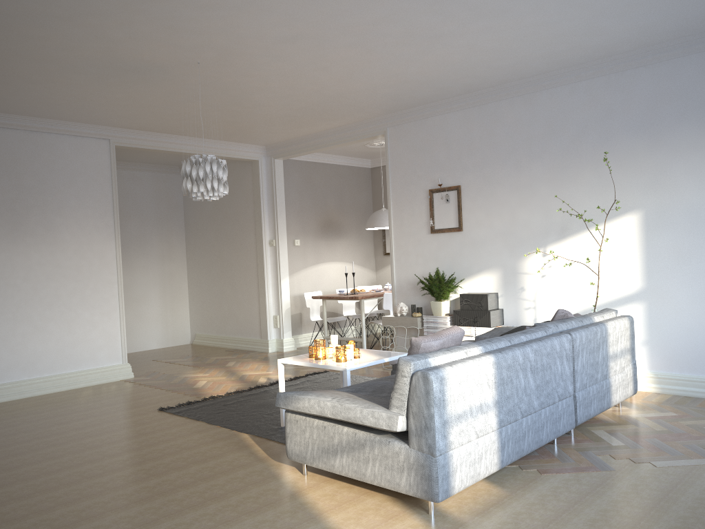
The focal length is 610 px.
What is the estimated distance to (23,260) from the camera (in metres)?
6.10

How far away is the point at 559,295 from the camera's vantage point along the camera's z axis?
5569 mm

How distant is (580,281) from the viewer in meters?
5.43

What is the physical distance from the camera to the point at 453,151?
6.27 metres

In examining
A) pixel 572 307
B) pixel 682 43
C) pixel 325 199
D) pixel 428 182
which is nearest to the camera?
pixel 682 43

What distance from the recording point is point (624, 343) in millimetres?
4443

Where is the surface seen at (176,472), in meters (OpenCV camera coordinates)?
(-1.05, 1.18, 3.64)

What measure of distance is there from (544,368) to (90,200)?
5174mm

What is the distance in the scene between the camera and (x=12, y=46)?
4.19 metres

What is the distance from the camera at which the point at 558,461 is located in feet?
11.5

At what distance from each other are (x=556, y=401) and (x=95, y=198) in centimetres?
526

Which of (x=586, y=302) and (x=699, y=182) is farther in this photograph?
(x=586, y=302)

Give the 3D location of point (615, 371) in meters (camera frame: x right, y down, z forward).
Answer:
(1.85, 0.69, 4.30)

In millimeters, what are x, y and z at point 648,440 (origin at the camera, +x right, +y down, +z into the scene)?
(1843, 1034, 3796)

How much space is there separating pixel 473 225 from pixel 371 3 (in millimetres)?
2876

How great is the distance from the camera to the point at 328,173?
9.20 metres

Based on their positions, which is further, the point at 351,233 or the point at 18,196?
the point at 351,233

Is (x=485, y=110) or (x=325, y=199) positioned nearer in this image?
(x=485, y=110)

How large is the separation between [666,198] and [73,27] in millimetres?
4530

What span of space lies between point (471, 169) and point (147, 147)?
372cm

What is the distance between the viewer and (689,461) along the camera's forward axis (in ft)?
11.2

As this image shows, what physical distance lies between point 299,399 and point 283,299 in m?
5.05

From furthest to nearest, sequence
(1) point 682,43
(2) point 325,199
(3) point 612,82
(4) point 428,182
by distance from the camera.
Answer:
(2) point 325,199 → (4) point 428,182 → (3) point 612,82 → (1) point 682,43
